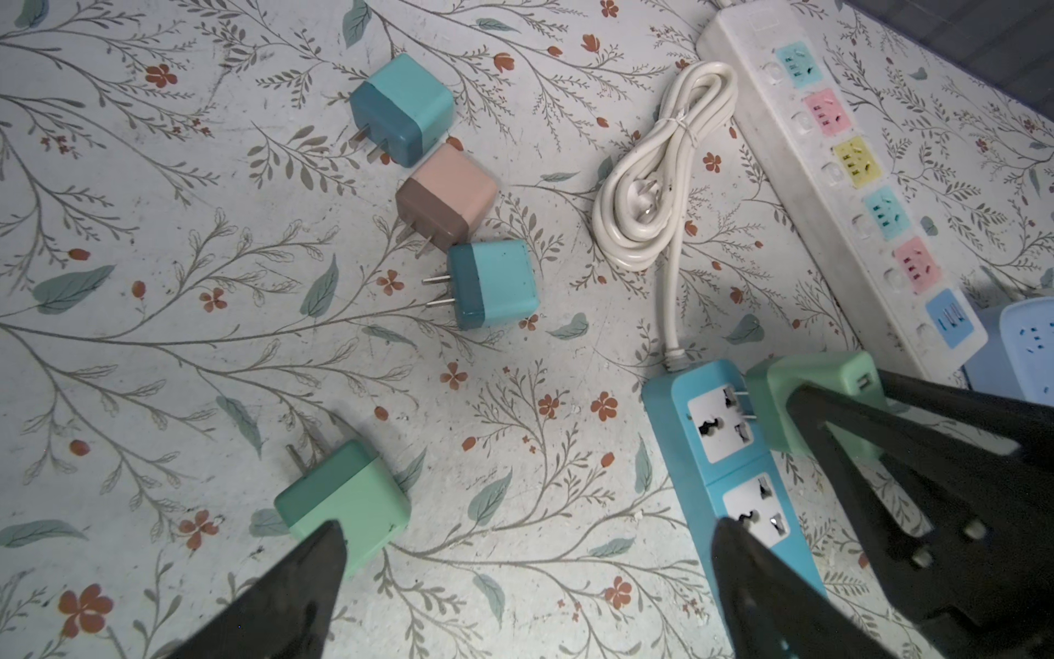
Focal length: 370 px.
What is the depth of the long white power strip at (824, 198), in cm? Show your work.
Real span ≈ 8.5 cm
Endpoints: (791, 217), (887, 163)
Span in the image = √((887 − 791)² + (217 − 163)²) = 110 px
Depth = focal length × real span ÷ span in the image = 370 × 8.5 ÷ 110 = 28.6 cm
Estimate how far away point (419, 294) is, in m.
0.217
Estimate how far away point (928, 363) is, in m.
0.256
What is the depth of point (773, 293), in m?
0.276
